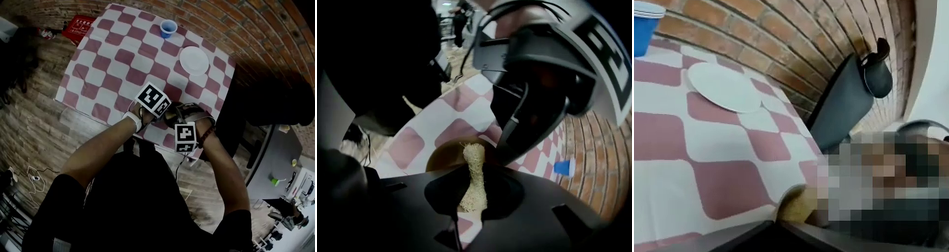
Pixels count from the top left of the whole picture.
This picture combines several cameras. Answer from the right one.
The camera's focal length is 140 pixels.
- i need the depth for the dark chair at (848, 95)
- about 57.1 cm
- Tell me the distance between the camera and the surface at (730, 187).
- about 13.5 cm
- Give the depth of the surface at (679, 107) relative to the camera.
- about 15.8 cm
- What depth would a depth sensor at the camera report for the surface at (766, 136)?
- about 25.3 cm
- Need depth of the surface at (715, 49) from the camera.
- about 34.0 cm
